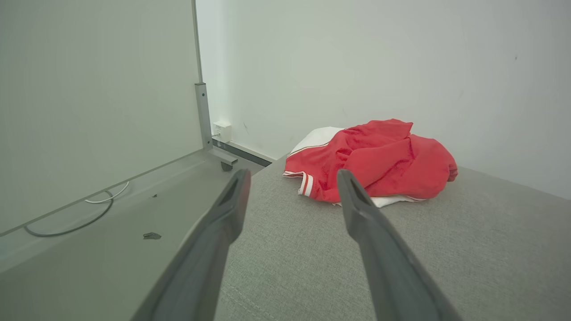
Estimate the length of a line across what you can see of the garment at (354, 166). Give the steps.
Physical span ≈ 26.1 cm
Edge pixels: (285, 176), (449, 153)
Span in the image = √((449 - 285)² + (176 - 153)²) = 166 px
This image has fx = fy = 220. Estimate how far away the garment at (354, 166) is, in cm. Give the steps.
Distance = focal length · physical span / span in the image = 220 · 26.1 / 166 = 34.6 cm
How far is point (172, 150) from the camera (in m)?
0.90
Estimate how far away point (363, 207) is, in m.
0.08
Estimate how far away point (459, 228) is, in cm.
28.4
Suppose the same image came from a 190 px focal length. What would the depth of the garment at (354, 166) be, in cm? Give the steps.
Distance = focal length · physical span / span in the image = 190 · 26.1 / 166 = 29.9 cm
